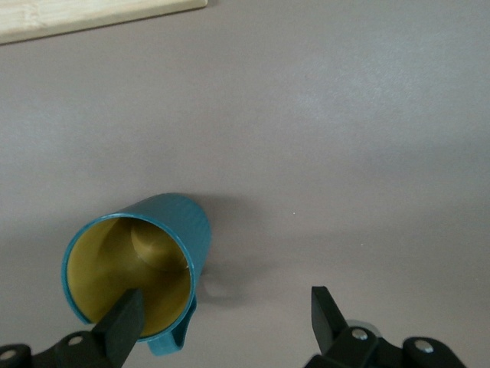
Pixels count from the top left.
Suppose a hand presses on the camera-view right side of the cup @ (148,245) and shoves it sideways; will the cup @ (148,245) go toward the gripper or away from the gripper? away from the gripper
Pushing the cup @ (148,245) rightward: does that bring it nearer the image centre? yes
